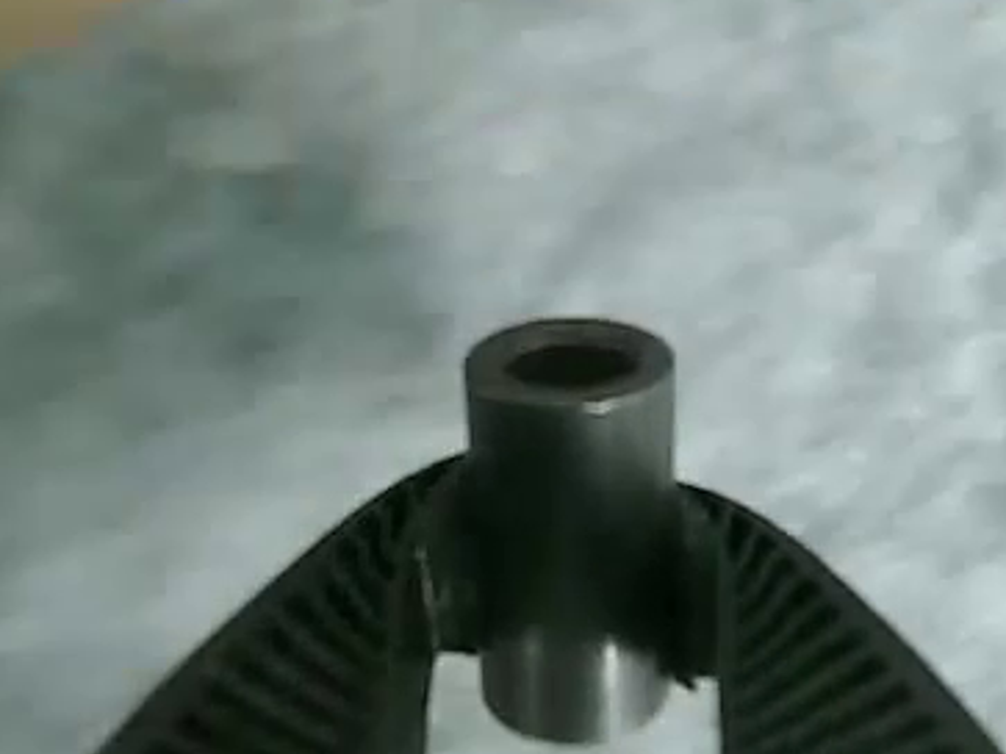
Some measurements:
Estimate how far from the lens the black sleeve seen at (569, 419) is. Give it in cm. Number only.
10.7
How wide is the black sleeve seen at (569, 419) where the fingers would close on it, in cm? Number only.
2.2
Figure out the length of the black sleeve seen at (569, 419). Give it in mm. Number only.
39
